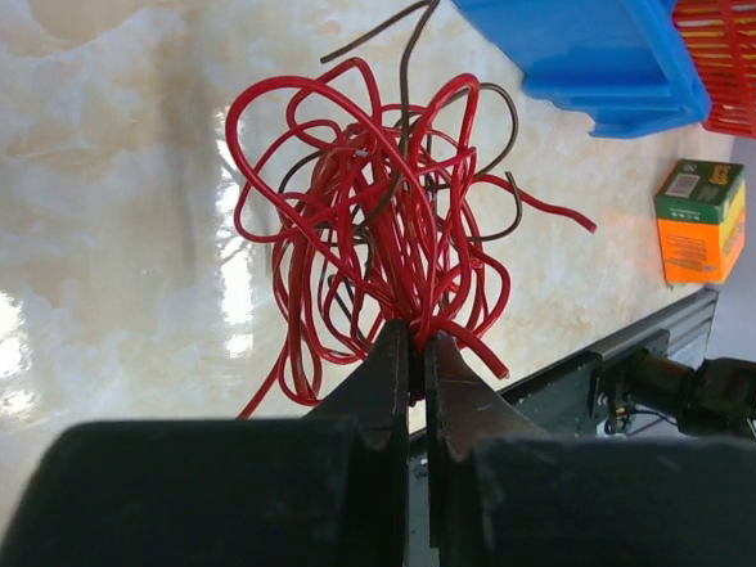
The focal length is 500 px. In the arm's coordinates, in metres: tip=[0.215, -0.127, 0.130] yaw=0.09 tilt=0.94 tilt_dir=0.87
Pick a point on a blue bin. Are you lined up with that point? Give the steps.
Blue bin: at (588, 32)
Spot straight below the gripper: (242, 261)
Gap right in the picture ~ 0.163 m
Gap up in the picture ~ 0.108 m
Picture right, in the arm's axes = (cos(yaw), sin(yaw)) = (cos(0.09), sin(0.09)) = (0.996, 0.090)
Picture up, in the arm's axes = (-sin(yaw), cos(yaw)) = (-0.090, 0.996)
Move = gap right * picture right + gap up * picture up = 0.163 * (0.996, 0.090) + 0.108 * (-0.090, 0.996) = (0.153, 0.122) m
Goal = tip + move = (0.215, -0.127) + (0.153, 0.122) = (0.368, -0.005) m
Distance to move = sqrt(0.153**2 + 0.122**2) = 0.196 m
Lined up (within 0.02 m)? 0.196 >= 0.02, so no
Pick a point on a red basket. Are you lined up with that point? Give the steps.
Red basket: at (754, 49)
Spot straight below the gripper: (242, 261)
Gap right in the picture ~ 0.426 m
Gap up in the picture ~ 0.123 m
Picture right, in the arm's axes = (cos(yaw), sin(yaw)) = (cos(0.09), sin(0.09)) = (0.996, 0.090)
Picture up, in the arm's axes = (-sin(yaw), cos(yaw)) = (-0.090, 0.996)
Move = gap right * picture right + gap up * picture up = 0.426 * (0.996, 0.090) + 0.123 * (-0.090, 0.996) = (0.413, 0.161) m
Goal = tip + move = (0.215, -0.127) + (0.413, 0.161) = (0.628, 0.034) m
Distance to move = sqrt(0.413**2 + 0.161**2) = 0.443 m
Lined up (within 0.02 m)? 0.443 >= 0.02, so no
